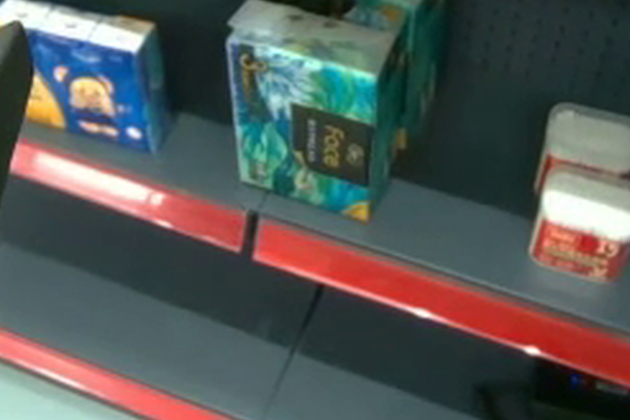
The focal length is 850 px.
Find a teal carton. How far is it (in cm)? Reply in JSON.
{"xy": [313, 62], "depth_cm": 66.1}
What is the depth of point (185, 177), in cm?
79.5
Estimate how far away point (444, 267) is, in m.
0.731
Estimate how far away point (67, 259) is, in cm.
110.4
